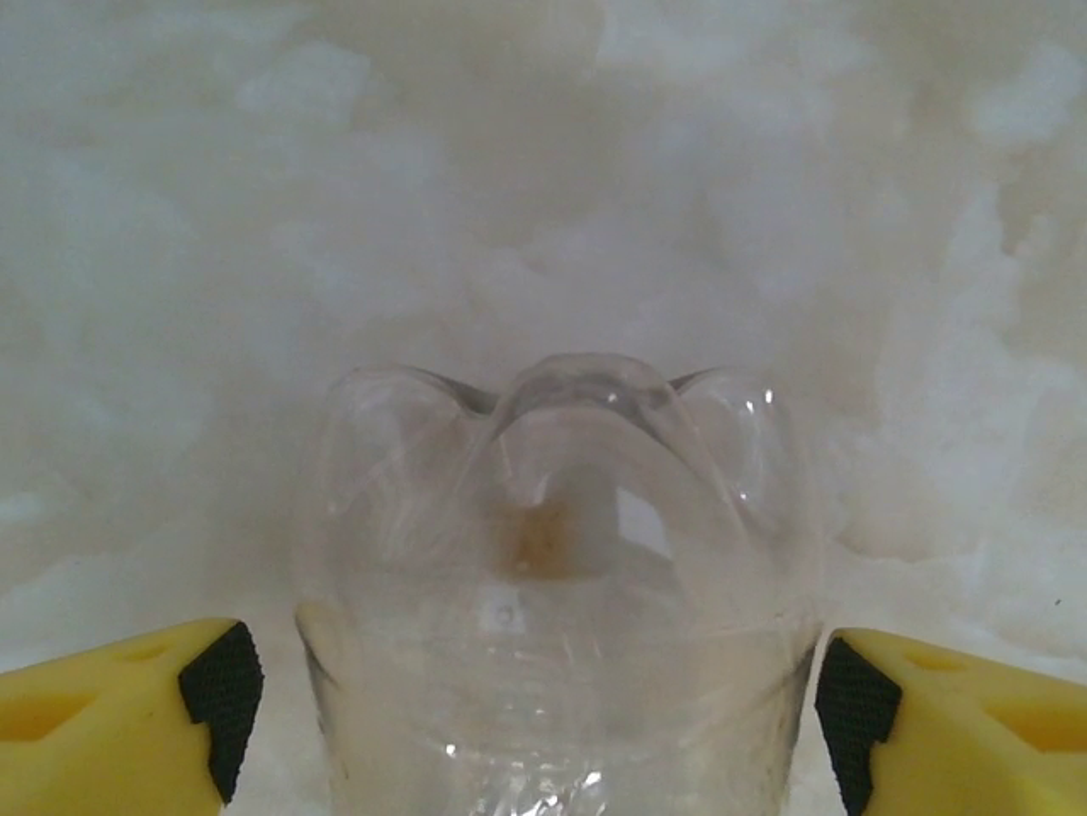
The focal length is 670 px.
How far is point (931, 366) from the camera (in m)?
0.12
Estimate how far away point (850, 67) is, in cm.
12.2
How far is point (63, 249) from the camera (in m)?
0.11
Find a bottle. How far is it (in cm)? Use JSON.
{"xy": [556, 616], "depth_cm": 11.2}
